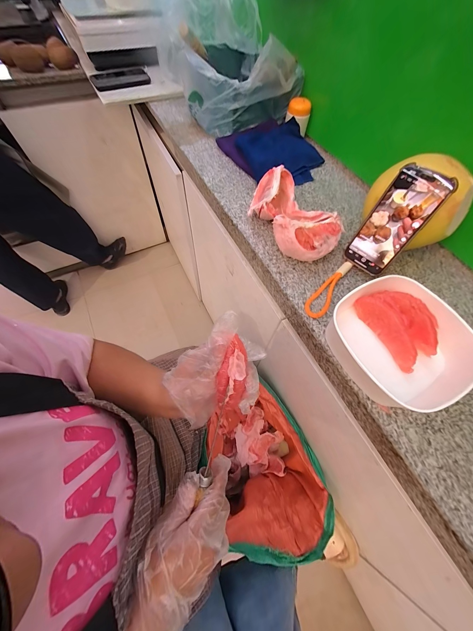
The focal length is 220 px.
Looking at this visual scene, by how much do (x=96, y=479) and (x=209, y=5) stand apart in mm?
864

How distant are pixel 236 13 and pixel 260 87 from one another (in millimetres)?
266

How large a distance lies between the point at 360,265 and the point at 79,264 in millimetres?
1314

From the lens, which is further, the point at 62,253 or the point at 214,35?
the point at 62,253

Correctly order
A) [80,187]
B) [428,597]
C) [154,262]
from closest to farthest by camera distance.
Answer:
[428,597] < [80,187] < [154,262]

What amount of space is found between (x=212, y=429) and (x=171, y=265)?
3.294 feet

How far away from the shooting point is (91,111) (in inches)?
27.81

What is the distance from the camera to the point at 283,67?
0.450 m

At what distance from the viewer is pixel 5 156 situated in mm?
661

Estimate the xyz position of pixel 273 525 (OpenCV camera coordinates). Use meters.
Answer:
(0.077, 0.437, 0.460)

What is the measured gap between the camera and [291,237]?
0.344 meters

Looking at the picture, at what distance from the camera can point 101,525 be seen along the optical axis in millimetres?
212

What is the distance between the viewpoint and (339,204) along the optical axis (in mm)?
471

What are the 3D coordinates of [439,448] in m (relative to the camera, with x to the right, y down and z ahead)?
(0.249, 0.163, 0.271)

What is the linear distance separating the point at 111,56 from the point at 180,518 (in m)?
0.970

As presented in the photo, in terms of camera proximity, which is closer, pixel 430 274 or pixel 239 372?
pixel 239 372

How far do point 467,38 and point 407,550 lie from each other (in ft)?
5.969

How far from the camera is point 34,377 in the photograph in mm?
207

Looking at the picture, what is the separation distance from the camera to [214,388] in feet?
0.827

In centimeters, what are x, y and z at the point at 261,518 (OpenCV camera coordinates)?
(5.1, 42.1, 46.0)

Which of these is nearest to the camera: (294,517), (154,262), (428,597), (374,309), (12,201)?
(374,309)

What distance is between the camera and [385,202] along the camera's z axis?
334 mm

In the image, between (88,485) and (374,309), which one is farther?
(374,309)
